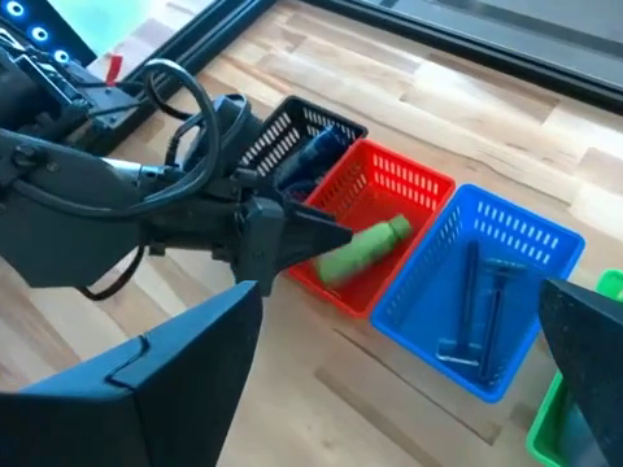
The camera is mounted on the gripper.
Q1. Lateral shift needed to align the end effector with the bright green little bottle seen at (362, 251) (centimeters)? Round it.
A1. 2 cm to the left, more or less.

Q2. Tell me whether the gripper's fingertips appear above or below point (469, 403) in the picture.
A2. The gripper's fingertips appear above point (469, 403) in the picture.

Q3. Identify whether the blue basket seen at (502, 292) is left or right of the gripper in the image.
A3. I'm going with right.

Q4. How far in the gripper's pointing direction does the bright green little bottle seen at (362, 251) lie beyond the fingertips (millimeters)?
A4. That'd be 251 mm.

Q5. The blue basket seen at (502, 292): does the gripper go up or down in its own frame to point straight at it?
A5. For pointing at the blue basket seen at (502, 292), the required vertical shift in the gripper's own frame is down.

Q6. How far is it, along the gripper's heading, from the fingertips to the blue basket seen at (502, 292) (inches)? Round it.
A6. The blue basket seen at (502, 292) is 10 in ahead.

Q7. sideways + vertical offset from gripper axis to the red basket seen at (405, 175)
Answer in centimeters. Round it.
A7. Aligning the claw with the red basket seen at (405, 175) in gripper coordinates takes 2 cm to the right and 4 cm down.

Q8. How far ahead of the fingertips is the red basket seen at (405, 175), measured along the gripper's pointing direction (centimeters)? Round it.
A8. 32 cm from the fingertips.

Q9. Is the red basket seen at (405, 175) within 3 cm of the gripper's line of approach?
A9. No

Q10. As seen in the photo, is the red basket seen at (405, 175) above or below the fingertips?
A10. The red basket seen at (405, 175) appears above the fingertips in the photo.

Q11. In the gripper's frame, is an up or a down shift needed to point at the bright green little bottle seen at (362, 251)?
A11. In the tool frame, the vertical direction toward the bright green little bottle seen at (362, 251) is down.

